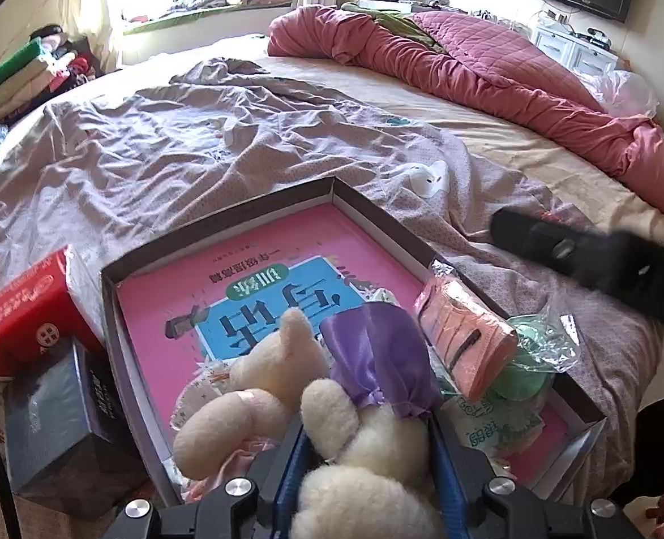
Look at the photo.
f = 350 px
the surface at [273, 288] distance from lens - 10 inches
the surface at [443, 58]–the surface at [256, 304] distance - 32 inches
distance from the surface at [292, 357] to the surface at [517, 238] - 4 inches
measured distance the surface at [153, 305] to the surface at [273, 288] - 4 inches
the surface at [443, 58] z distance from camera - 29 inches
